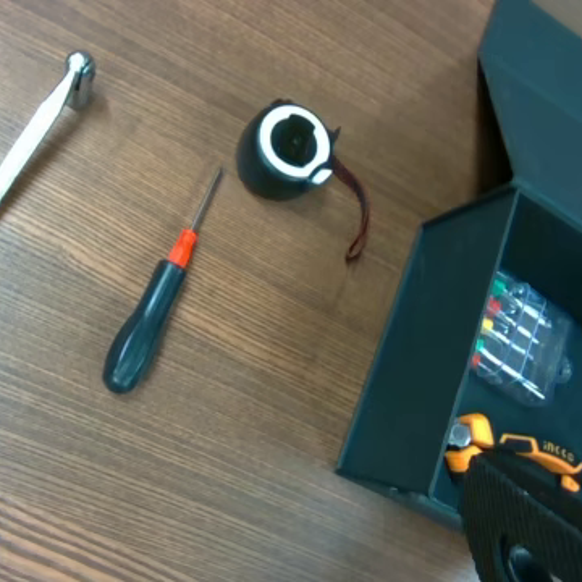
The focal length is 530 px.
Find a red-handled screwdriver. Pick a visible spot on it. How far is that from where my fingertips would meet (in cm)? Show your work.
Where the fingertips would meet: at (213, 477), depth ~ 9.5 cm
Red-handled screwdriver: at (138, 341), depth ~ 28.0 cm
Forward = object depth - fingertip depth = 28.0 - 9.5 = 18.5 cm
Right of the fingertips ~ -4.2 cm
Down from the fingertips ~ -0.7 cm
Total distance = sqrt(forward**2 + right**2 + down**2) = sqrt(18.5**2 + (-4.2)**2 + (-0.7)**2) = 19.0 cm
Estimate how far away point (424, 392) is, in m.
0.279
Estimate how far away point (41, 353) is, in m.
0.279
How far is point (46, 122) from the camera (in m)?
0.286
